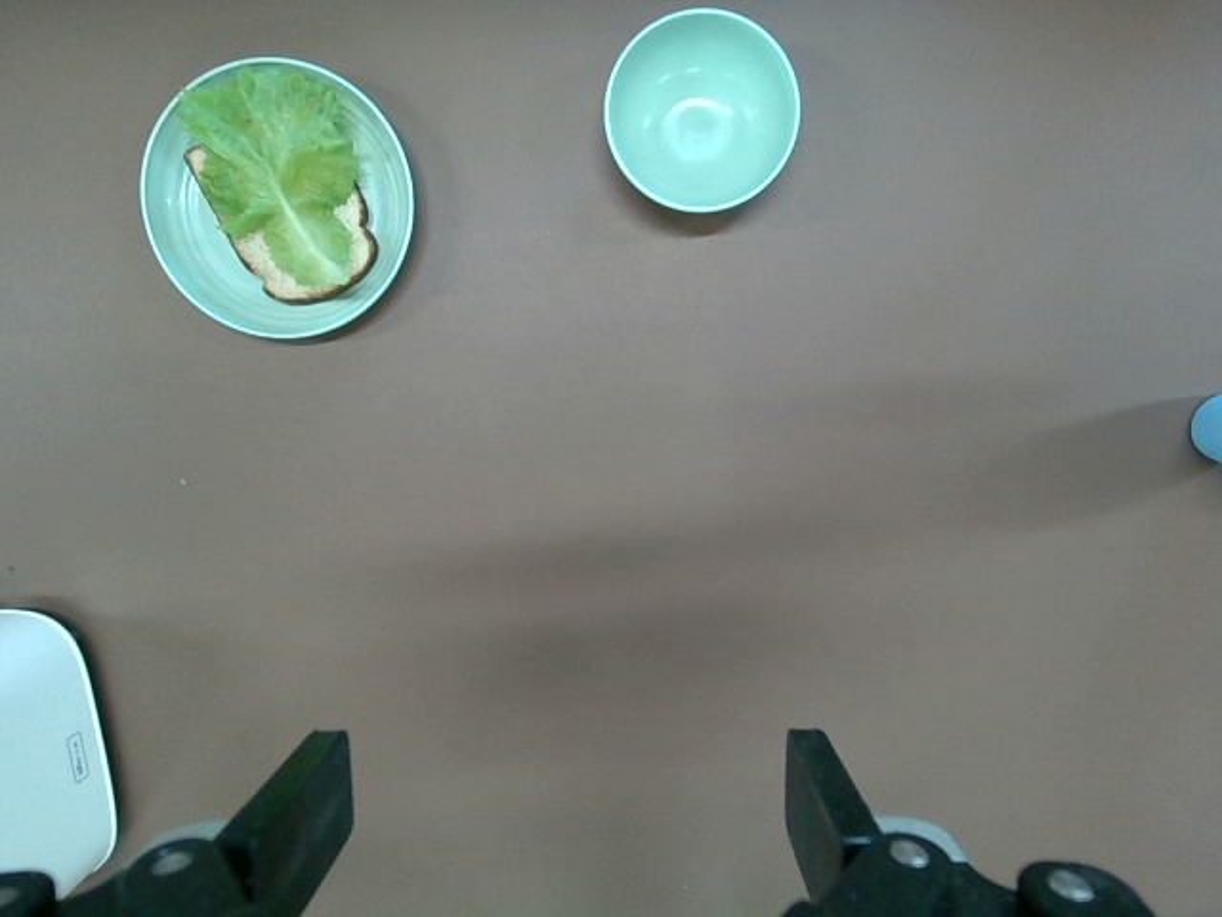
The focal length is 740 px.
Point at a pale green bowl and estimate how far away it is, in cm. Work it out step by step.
Pixel: (701, 109)
Edge pixels: (604, 109), (799, 109)
Size in pixels = 799 - 604 = 195 px
Actual size ≈ 13.6 cm
Depth = focal length × actual size / size in pixels = 740 × 13.6 / 195 = 51.6 cm
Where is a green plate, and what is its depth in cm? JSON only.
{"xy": [197, 256], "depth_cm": 55.3}
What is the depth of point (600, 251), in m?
0.571
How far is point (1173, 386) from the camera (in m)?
0.588
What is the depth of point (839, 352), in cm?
58.2
